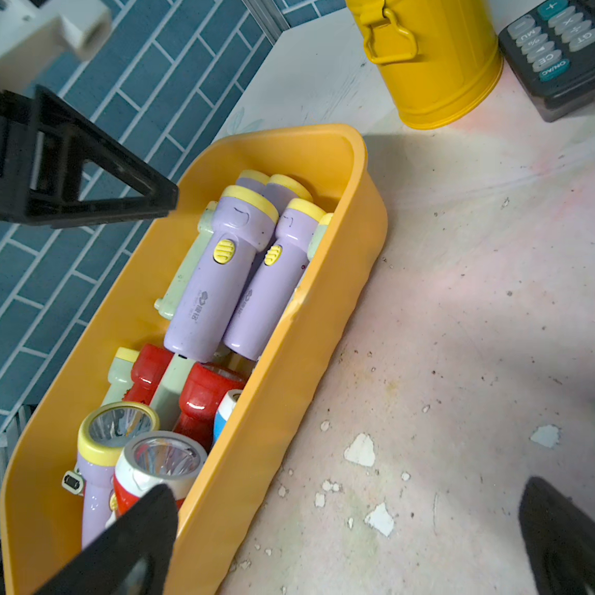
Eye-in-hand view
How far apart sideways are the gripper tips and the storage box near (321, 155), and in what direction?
left by 1.5 cm
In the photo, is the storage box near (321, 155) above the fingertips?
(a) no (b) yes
(b) yes
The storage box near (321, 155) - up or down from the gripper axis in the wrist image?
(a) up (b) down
(a) up
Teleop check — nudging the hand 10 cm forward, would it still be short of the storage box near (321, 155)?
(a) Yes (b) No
(a) Yes
